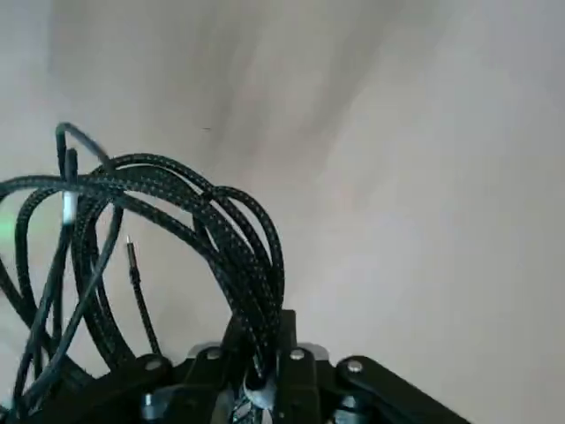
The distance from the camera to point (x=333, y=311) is 43cm.
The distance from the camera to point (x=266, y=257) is 16cm.
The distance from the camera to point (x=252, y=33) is 33cm.
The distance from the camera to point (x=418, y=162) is 34cm.
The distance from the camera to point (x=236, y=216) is 16cm.
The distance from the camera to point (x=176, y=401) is 8cm.
